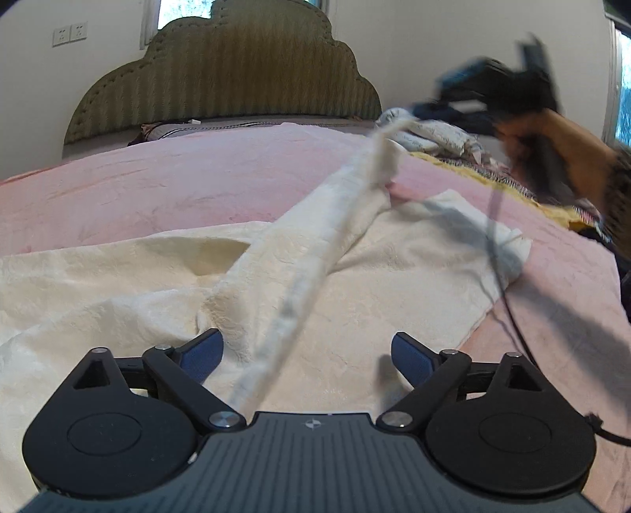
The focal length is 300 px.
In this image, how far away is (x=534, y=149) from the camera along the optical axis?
215 mm

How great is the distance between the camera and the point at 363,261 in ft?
0.694

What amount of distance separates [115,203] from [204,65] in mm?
1254

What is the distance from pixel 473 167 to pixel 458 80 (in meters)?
0.730

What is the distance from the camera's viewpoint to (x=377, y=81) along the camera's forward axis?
1866 millimetres

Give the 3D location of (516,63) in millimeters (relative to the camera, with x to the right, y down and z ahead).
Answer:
(1285, -1278, 1179)

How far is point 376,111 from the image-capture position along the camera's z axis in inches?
78.72

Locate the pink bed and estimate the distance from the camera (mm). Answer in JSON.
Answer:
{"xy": [138, 197], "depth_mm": 284}

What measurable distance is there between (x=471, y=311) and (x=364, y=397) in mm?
130

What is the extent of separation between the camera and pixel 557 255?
1.101ft

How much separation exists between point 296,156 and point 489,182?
0.573 meters

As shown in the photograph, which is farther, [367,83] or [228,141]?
[367,83]

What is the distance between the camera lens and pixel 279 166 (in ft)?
1.320

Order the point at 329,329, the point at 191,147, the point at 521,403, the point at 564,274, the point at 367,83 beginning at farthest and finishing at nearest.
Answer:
the point at 367,83 > the point at 191,147 > the point at 564,274 > the point at 329,329 > the point at 521,403

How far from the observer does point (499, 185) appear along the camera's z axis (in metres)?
0.680

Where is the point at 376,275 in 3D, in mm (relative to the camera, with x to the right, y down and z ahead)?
(44, 7, 201)

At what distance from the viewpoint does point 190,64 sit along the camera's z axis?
1.049 meters

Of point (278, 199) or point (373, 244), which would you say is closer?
point (373, 244)
